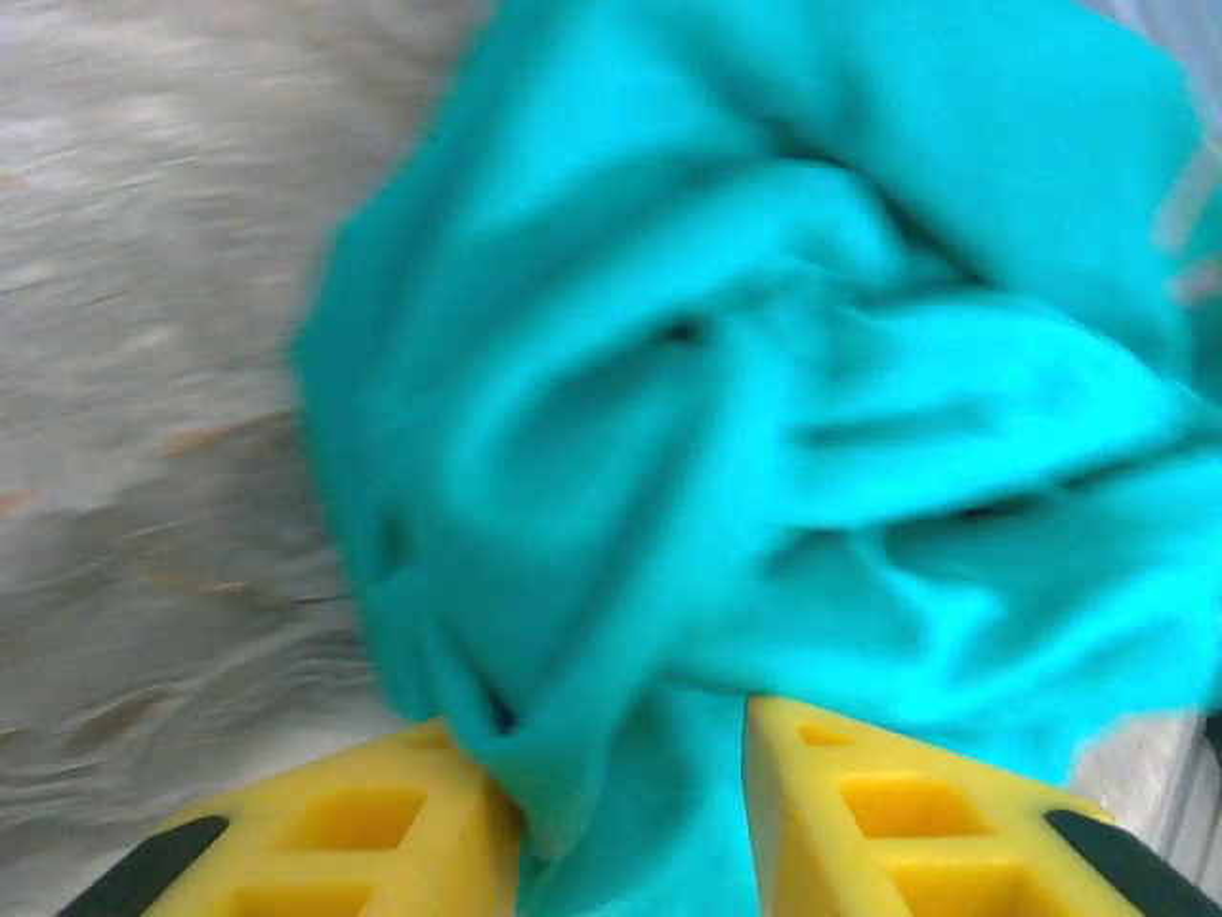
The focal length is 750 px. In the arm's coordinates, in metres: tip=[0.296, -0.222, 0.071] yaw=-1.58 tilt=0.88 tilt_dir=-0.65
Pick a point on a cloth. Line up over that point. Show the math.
Cloth: at (753, 354)
Spot straight below the gripper: (443, 702)
Error right in the image ≈ 0.020 m
Error up in the image ≈ 0.054 m
Image right, in the arm's axes = (cos(yaw), sin(yaw)) = (cos(-1.58), sin(-1.58)) = (-0.009, -1.000)
Image up, in the arm's axes = (-sin(yaw), cos(yaw)) = (1.000, -0.009)
Move = error right × image right + error up × image up = 0.020 × (-0.009, -1.000) + 0.054 × (1.000, -0.009) = (0.054, -0.020) m
Goal = tip + move = (0.296, -0.222) + (0.054, -0.020) = (0.350, -0.242) m
Distance to move = √(0.054² + (-0.020)²) = 0.058 m
Lined up to begin with (within 0.02 m)? 0.058 ≥ 0.02, so no
